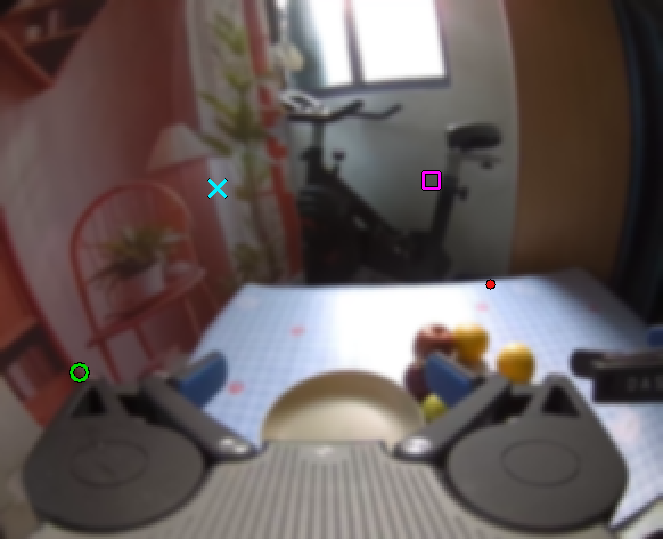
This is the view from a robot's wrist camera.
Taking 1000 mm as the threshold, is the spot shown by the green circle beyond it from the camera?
no

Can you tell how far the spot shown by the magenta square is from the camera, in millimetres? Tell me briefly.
1232 mm, roughly.

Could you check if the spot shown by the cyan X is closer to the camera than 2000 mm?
yes

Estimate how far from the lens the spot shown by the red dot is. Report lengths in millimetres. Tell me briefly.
Close to 599 mm.

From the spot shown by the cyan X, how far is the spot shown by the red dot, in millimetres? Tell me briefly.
Roughly 808 mm.

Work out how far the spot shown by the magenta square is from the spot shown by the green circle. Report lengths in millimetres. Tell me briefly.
About 1436 mm, straight-line.

